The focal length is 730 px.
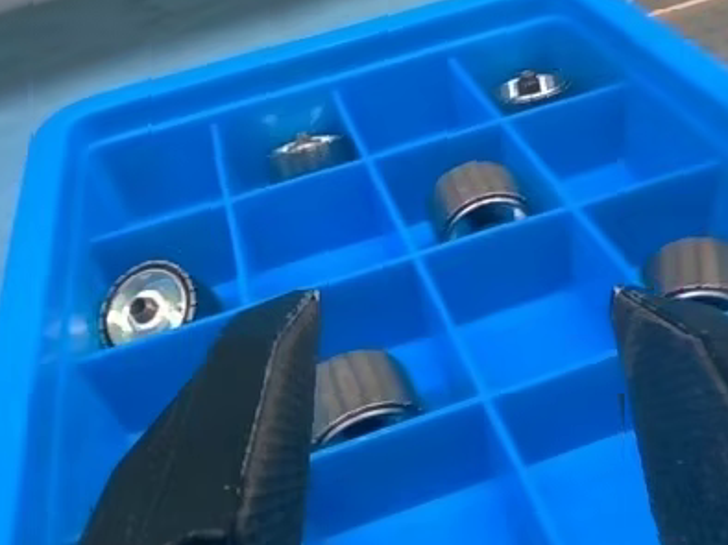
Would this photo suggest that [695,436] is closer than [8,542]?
Yes

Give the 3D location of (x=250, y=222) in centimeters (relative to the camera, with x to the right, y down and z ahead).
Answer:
(-4.1, -1.8, 26.4)

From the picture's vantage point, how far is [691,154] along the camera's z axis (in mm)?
239

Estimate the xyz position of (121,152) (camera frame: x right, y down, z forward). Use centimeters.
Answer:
(-9.8, -4.9, 29.4)

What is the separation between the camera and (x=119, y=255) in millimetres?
257

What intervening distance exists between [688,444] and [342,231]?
200 millimetres

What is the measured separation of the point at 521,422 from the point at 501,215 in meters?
0.086

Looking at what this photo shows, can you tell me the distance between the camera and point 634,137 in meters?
0.269

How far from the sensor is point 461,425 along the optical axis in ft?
0.601

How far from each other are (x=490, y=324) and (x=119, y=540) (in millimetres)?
181

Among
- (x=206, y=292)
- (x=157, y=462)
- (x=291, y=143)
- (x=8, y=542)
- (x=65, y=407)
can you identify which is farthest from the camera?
(x=291, y=143)

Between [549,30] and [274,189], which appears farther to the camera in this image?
[549,30]

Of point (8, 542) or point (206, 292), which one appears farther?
point (206, 292)

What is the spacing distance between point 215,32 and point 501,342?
0.347 meters

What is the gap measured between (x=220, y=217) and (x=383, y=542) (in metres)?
0.129

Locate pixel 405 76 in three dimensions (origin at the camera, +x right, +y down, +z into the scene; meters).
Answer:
(0.018, -0.084, 0.307)

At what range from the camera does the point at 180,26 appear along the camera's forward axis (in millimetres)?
500

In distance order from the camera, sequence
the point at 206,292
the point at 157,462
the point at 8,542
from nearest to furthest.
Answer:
1. the point at 157,462
2. the point at 8,542
3. the point at 206,292

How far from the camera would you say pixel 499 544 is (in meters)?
0.180

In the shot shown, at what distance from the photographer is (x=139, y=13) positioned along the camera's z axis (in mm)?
528

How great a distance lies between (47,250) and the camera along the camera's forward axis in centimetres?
22.7

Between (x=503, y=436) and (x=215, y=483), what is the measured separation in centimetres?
11.9

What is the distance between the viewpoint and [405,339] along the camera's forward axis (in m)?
0.232
